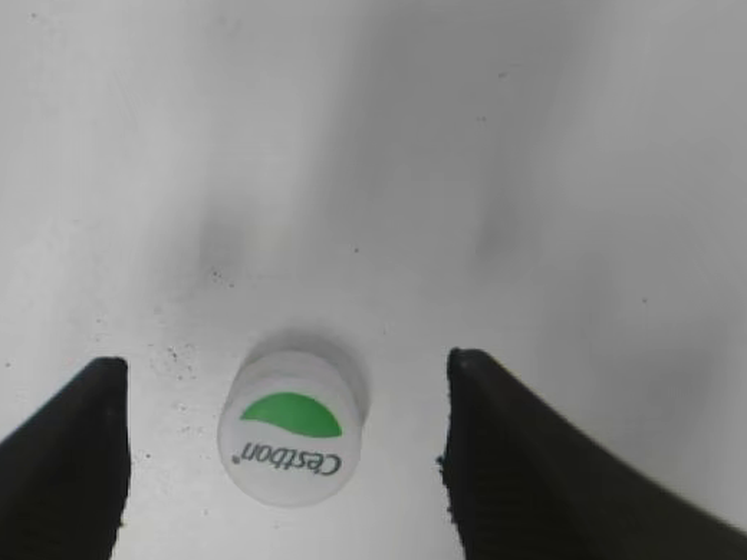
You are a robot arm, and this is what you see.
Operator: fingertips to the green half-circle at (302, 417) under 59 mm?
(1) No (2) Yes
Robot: 2
